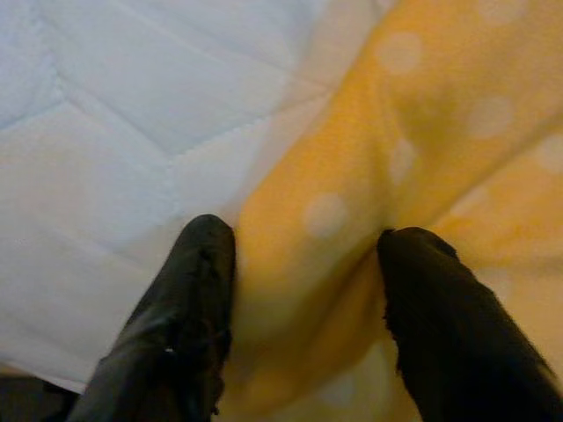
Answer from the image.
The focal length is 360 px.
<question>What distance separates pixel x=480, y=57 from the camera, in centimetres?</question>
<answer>Roughly 8.0 cm from the viewpoint.</answer>
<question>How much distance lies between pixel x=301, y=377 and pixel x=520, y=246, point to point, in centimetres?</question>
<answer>Best guess: 7.0 cm.</answer>
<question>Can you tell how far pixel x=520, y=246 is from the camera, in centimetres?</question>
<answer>That's 9.7 cm.</answer>
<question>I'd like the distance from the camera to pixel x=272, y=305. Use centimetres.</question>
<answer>8.7 cm or so.</answer>
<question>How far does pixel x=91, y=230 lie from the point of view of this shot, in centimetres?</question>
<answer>Estimated at 10.2 cm.</answer>
